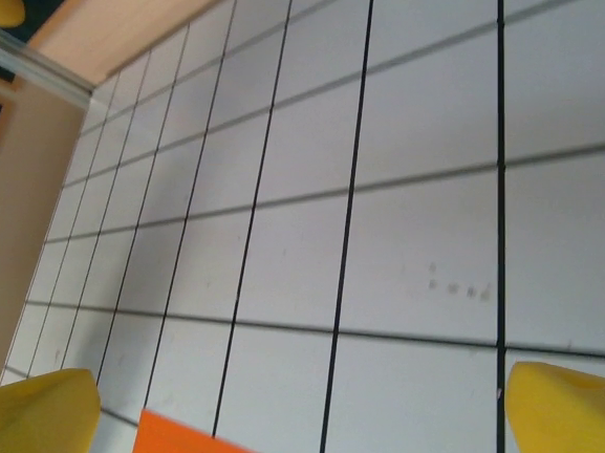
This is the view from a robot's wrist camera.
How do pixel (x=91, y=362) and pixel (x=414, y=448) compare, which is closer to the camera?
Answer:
pixel (x=414, y=448)
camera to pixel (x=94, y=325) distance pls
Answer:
around 476 mm
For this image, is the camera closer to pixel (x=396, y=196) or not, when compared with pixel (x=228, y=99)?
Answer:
yes
